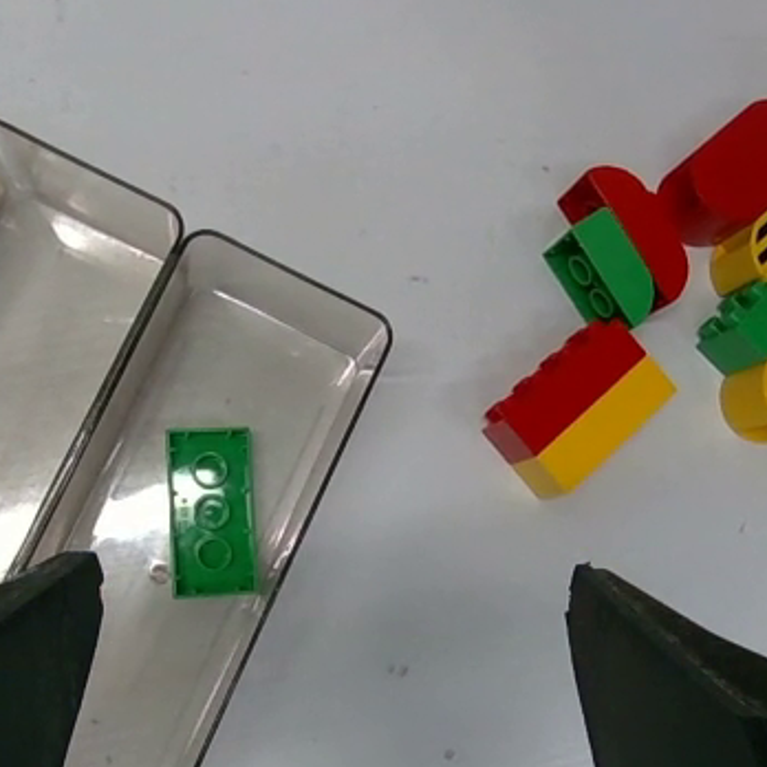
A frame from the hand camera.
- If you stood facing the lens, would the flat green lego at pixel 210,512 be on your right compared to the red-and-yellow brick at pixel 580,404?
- yes
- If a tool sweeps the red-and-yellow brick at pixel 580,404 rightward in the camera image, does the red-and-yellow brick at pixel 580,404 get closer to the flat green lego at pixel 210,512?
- no
